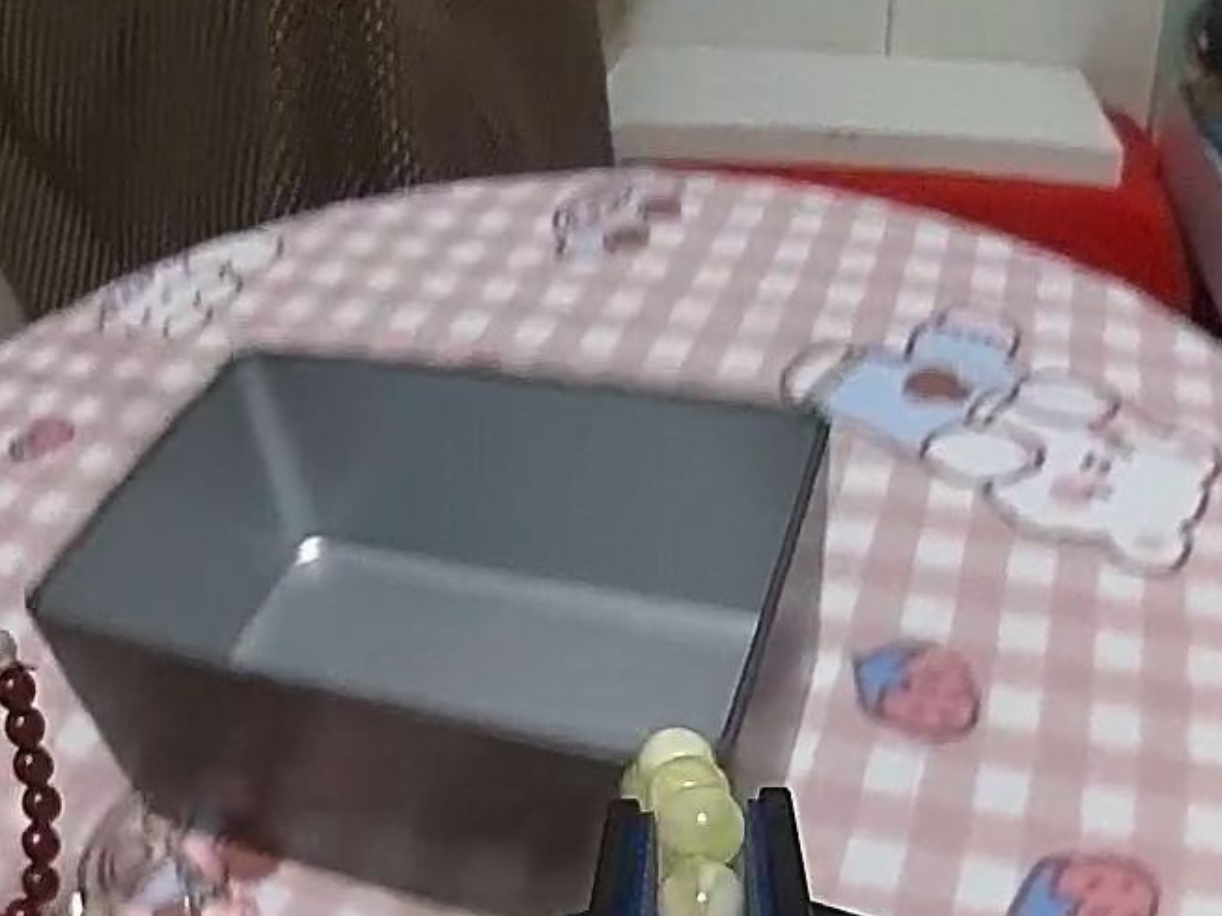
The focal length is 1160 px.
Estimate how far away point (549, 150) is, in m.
1.11
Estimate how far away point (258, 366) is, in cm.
26.5
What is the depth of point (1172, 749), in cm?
24.9
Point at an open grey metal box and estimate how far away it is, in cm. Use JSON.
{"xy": [433, 575], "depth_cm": 29.8}
